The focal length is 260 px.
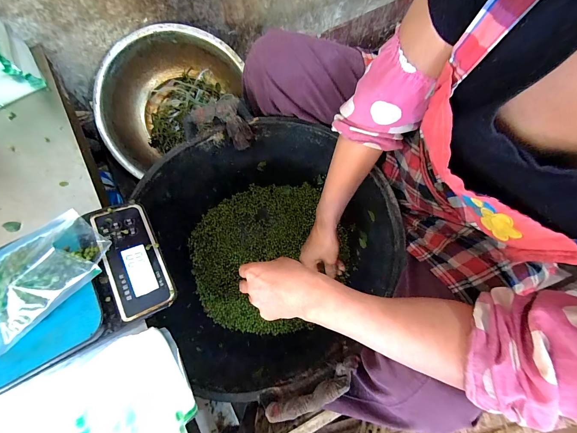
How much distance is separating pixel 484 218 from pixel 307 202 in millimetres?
365

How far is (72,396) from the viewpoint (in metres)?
0.286

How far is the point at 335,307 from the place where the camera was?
27.3cm

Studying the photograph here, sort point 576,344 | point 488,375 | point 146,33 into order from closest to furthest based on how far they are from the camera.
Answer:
point 576,344, point 488,375, point 146,33

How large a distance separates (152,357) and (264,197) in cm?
41.0

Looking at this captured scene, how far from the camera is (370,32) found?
0.940m

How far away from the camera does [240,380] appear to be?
16.31 inches

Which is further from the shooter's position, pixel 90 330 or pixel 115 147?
pixel 115 147

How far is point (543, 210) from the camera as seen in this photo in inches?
9.14

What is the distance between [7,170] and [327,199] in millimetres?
494

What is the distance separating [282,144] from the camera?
54.9 centimetres

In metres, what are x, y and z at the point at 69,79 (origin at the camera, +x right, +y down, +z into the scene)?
(-0.468, -0.292, 0.541)

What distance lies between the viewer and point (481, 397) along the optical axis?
0.250m

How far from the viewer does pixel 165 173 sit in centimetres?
49.3

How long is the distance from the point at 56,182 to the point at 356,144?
0.444 m

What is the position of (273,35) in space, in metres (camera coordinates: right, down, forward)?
(-0.025, -0.301, 0.431)

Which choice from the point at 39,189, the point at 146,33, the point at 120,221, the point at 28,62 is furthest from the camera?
the point at 146,33

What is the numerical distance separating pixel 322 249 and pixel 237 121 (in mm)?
276

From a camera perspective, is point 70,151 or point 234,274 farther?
point 234,274

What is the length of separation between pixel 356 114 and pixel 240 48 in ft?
1.740

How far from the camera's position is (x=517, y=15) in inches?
6.65

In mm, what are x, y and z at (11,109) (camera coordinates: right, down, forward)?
(-456, -175, 413)
